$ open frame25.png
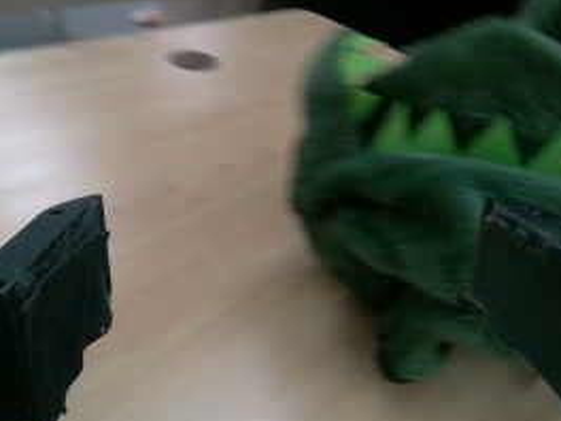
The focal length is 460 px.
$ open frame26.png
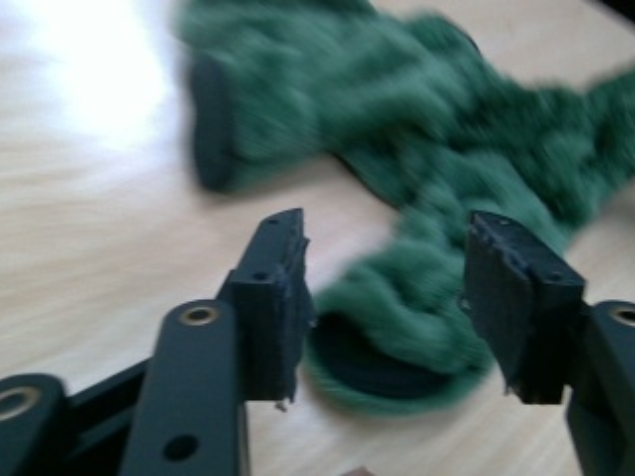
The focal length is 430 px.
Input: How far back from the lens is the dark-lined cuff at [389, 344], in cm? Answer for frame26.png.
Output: 11.7 centimeters
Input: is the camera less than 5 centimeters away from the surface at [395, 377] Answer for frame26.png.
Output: no
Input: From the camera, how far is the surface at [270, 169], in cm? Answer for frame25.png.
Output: 33.6 centimeters
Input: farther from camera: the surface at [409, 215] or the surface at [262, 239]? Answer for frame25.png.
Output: the surface at [262, 239]
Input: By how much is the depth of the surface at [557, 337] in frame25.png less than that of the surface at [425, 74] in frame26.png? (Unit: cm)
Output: 11.8 centimeters
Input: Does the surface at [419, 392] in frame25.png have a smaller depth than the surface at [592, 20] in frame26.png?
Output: yes
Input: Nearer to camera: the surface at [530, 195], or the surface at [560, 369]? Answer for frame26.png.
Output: the surface at [560, 369]
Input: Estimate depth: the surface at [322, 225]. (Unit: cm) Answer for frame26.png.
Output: 17.9 centimeters
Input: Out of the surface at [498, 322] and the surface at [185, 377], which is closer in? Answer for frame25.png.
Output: the surface at [498, 322]
